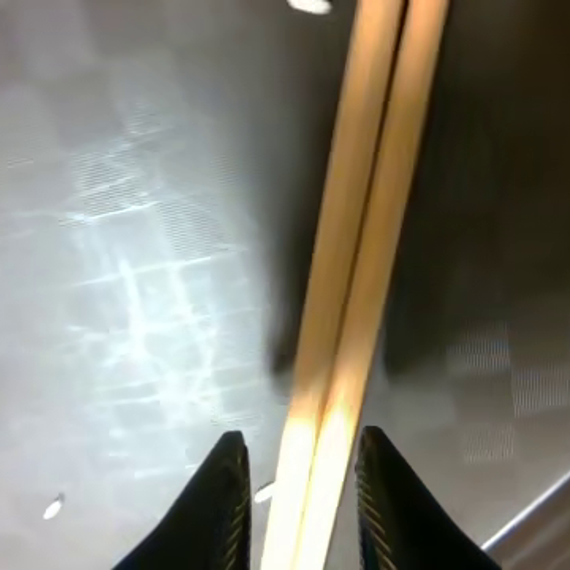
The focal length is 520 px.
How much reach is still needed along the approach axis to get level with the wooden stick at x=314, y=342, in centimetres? 1.4 cm.
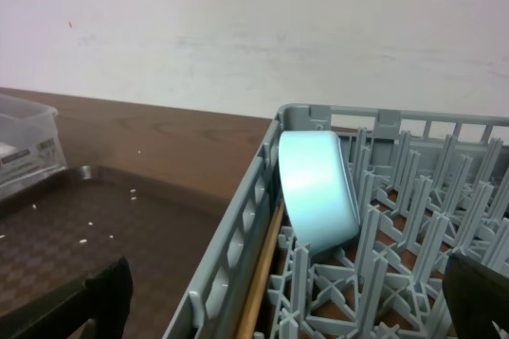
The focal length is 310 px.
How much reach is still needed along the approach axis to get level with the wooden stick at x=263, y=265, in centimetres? 14.6 cm.
